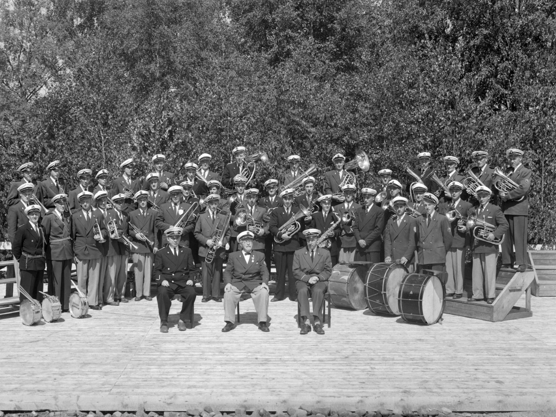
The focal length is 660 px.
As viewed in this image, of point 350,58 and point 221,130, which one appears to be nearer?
point 221,130

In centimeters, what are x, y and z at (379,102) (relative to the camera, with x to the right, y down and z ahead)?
(310, -322, 2020)

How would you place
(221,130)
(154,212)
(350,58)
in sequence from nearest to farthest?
(154,212)
(221,130)
(350,58)

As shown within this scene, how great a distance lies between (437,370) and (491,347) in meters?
1.63

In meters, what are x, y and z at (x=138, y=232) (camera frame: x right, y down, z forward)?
(-2.78, 0.48, 13.21)

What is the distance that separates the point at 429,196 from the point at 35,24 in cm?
3544

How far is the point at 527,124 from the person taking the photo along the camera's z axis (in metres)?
17.2

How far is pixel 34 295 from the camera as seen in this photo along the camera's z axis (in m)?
11.8

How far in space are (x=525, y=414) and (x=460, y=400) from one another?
0.72m

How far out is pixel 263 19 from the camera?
102ft

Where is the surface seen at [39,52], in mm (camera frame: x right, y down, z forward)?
(-13509, -8829, 37476)

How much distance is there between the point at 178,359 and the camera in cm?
914

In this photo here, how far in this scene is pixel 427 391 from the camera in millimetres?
7718

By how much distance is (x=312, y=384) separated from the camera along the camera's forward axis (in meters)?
7.96

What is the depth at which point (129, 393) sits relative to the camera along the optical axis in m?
7.61

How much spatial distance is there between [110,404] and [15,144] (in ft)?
43.7

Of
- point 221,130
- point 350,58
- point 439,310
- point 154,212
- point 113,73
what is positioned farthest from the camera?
point 350,58

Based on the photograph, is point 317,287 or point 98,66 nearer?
point 317,287

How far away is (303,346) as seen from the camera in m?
9.84

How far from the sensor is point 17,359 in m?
9.17

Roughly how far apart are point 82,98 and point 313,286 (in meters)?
11.8

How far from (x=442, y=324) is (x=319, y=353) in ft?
9.42

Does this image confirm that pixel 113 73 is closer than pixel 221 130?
No
